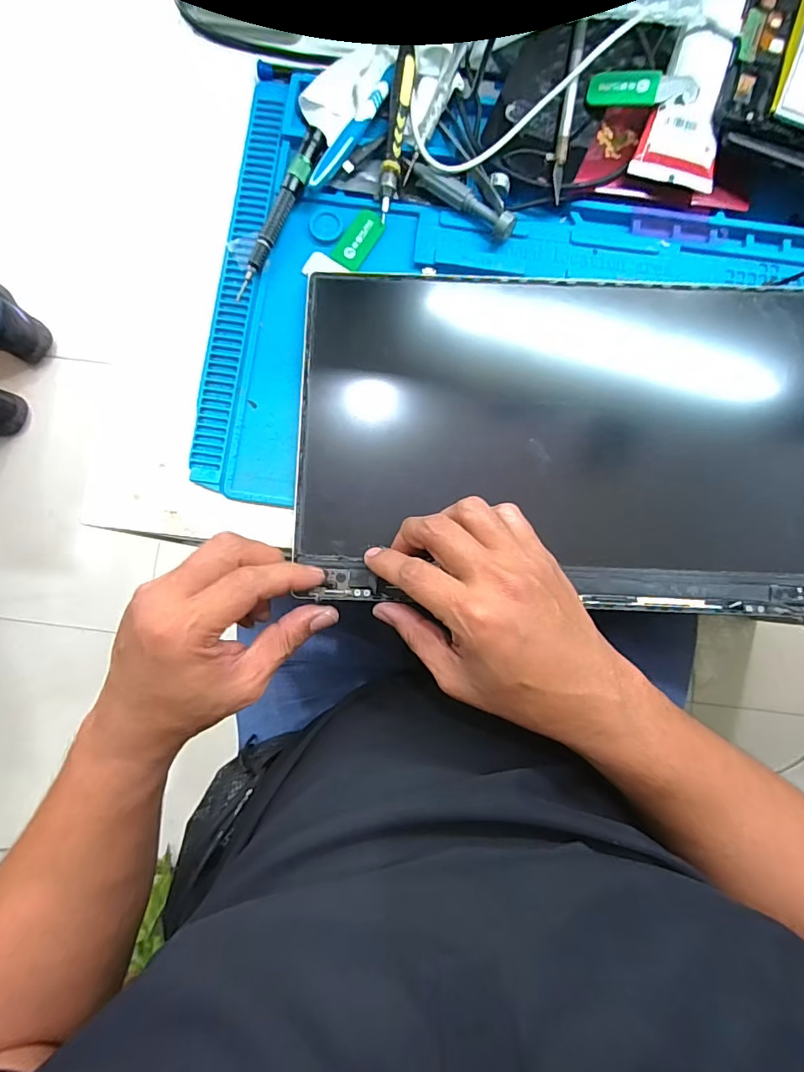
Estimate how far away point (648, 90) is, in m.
0.32
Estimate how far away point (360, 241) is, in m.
0.34
